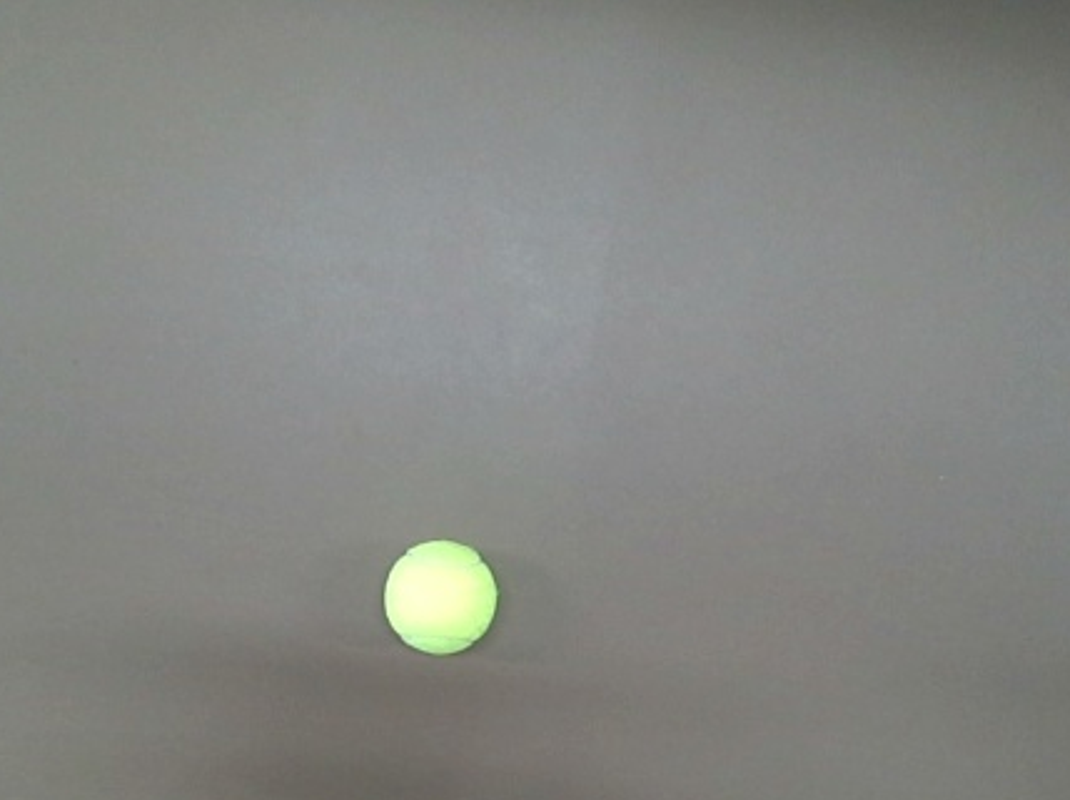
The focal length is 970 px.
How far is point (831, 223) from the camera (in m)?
0.574
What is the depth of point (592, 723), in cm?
60.5
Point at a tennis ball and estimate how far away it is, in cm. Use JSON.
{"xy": [440, 596], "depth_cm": 54.8}
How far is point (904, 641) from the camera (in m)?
0.596
